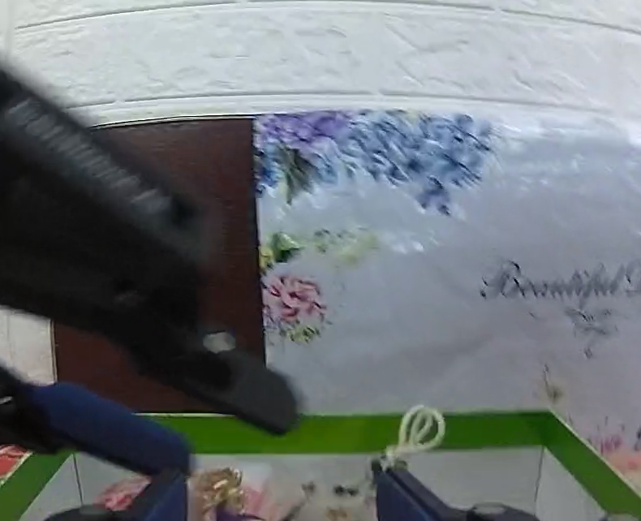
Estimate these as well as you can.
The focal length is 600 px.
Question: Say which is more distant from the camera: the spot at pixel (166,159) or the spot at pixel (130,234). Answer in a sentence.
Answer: In this photo, of the spot at pixel (166,159) and the spot at pixel (130,234), the more distant one is the spot at pixel (166,159).

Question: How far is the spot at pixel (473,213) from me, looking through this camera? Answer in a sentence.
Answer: The distance between the camera and the spot at pixel (473,213) comes out to 412 mm.

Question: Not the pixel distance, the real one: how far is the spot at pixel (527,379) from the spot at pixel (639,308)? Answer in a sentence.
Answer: The distance of the spot at pixel (527,379) from the spot at pixel (639,308) is about 106 mm.

